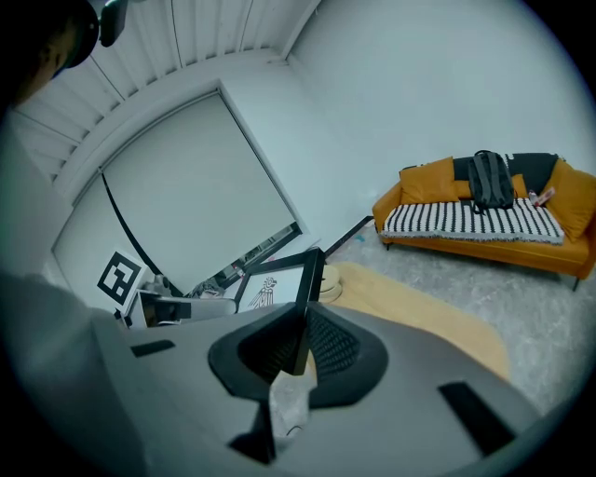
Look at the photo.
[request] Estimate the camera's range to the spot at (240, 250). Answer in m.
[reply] 1.498
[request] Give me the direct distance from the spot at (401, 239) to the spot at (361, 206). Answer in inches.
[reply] 38.6
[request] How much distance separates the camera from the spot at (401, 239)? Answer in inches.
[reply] 40.4
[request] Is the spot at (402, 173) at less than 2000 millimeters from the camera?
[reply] Yes
